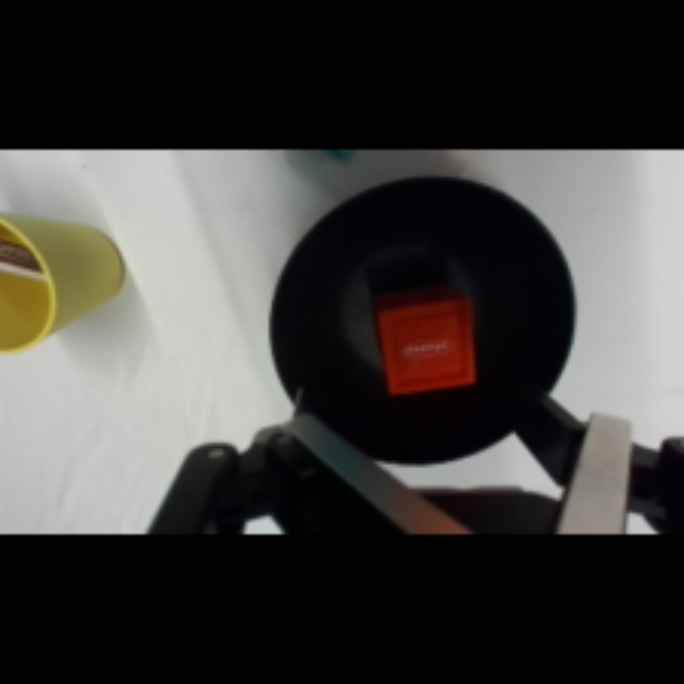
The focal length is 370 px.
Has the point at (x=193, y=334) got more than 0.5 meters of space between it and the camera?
no
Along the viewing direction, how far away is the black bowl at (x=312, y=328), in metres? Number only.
0.250
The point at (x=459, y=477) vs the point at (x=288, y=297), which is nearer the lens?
point at (x=288, y=297)
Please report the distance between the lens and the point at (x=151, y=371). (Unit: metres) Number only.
0.292
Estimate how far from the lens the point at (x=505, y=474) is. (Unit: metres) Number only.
0.305
